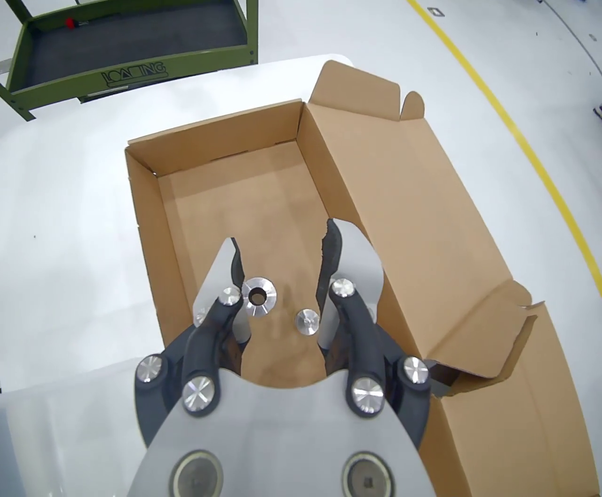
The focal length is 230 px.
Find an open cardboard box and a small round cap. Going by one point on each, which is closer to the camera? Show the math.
Open cardboard box: pixel (217, 188), depth ≈ 30.6 cm
Small round cap: pixel (307, 321), depth ≈ 26.1 cm
Comparison: 26.1 < 30.6
Answer: small round cap
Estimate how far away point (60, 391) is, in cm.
23.0
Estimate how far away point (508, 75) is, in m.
1.361
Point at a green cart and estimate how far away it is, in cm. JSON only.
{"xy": [126, 34], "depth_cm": 61.3}
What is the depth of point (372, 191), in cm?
26.0
